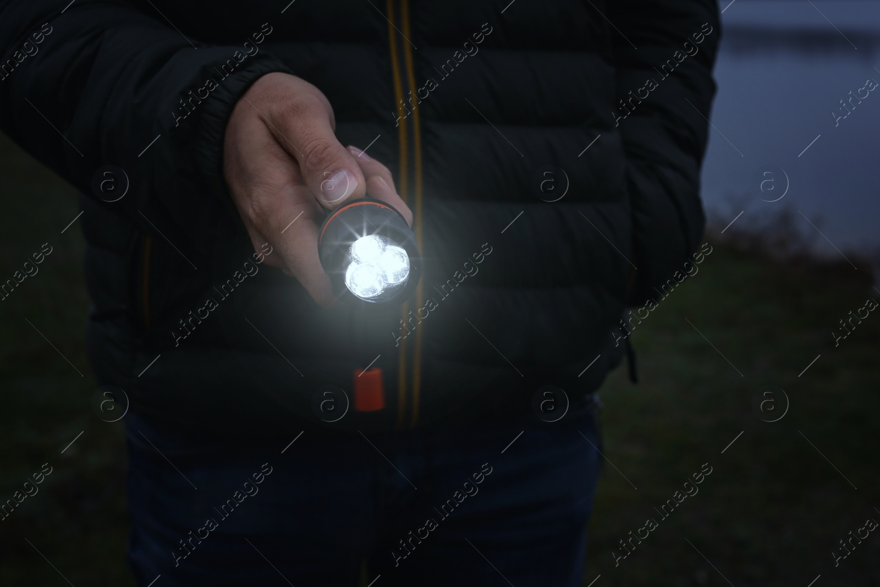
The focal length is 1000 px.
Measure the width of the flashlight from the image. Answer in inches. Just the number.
2.0
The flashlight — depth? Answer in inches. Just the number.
18.0
